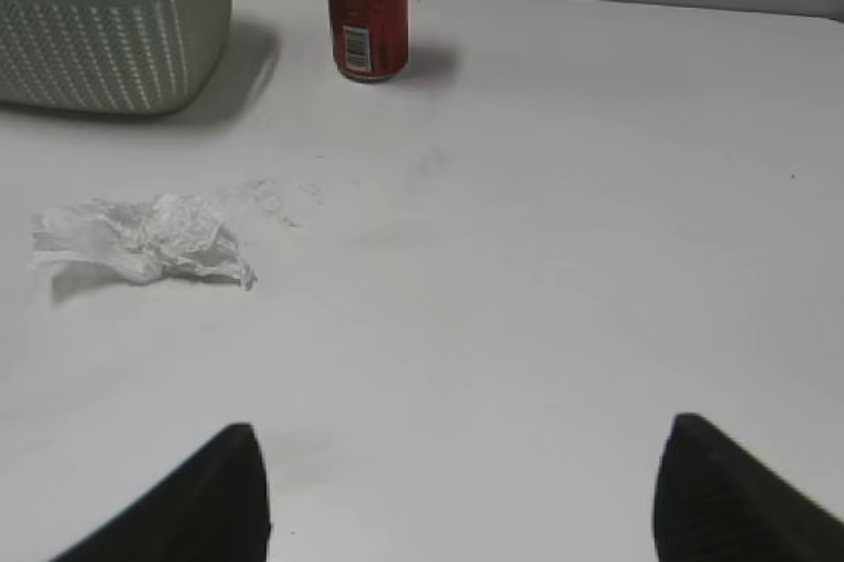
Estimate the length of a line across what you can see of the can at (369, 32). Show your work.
Actual span ≈ 5.1 cm
Edges: (331, 32), (407, 32)
Span in pixels = 407 - 331 = 76 px
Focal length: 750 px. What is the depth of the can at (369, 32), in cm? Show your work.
Depth = focal length × actual span / span in pixels = 750 × 5.1 / 76 = 50.3 cm
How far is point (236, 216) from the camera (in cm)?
44.8
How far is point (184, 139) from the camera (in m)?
0.492
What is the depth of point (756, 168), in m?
0.491
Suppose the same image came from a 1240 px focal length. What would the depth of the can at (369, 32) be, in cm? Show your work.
Depth = focal length × actual span / span in pixels = 1240 × 5.1 / 76 = 83.2 cm
